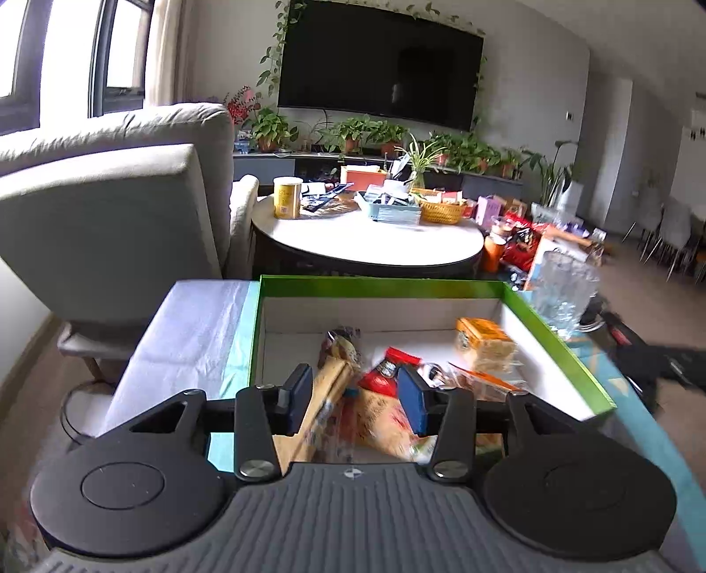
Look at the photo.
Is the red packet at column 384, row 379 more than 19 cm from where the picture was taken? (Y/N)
Y
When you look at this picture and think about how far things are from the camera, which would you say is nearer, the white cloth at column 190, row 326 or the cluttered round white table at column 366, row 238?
The white cloth
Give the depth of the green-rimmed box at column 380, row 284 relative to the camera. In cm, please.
33.5 cm
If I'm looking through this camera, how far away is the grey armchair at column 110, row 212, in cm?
42.3 cm
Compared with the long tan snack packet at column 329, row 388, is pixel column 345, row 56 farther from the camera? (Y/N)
Y
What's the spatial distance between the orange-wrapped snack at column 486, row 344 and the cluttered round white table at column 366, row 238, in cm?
62.0 cm
